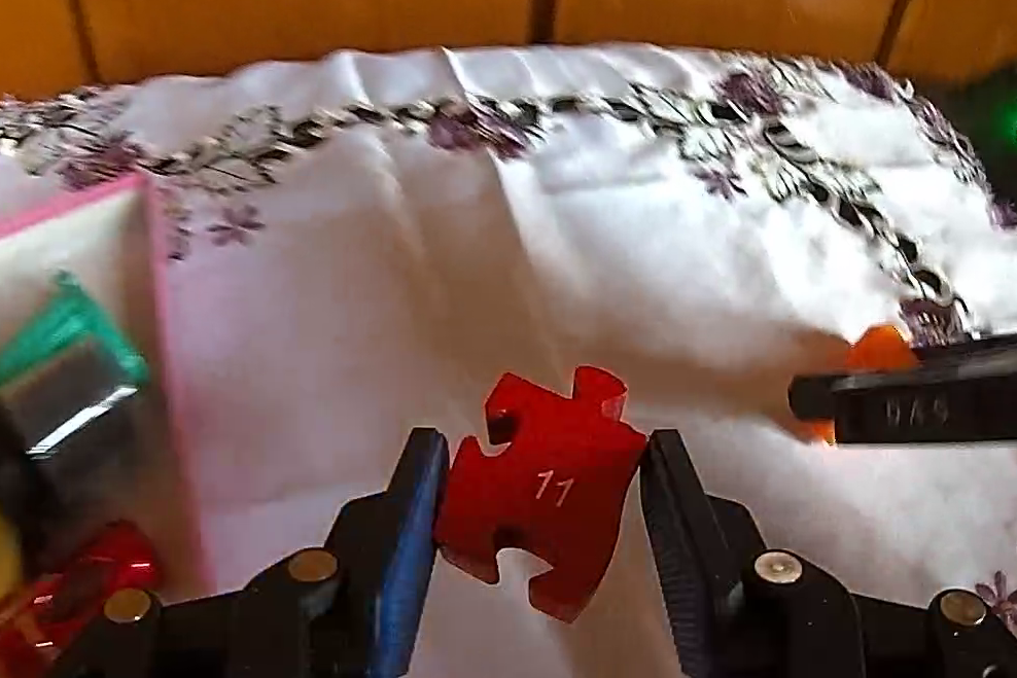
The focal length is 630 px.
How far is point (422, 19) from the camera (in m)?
0.463
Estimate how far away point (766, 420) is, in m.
0.235
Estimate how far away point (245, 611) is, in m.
0.062
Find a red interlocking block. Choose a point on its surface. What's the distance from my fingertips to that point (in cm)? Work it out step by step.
Where the fingertips would meet: at (540, 444), depth ≈ 13.1 cm
Red interlocking block: at (549, 496), depth ≈ 10.9 cm
Ahead = object depth - fingertip depth = 10.9 - 13.1 = -2.2 cm
Right of the fingertips ≈ 0.2 cm
Down from the fingertips ≈ 0.4 cm
Distance = √(ahead² + right² + down²) = √((-2.2)² + 0.2² + 0.4²) = 2.2 cm
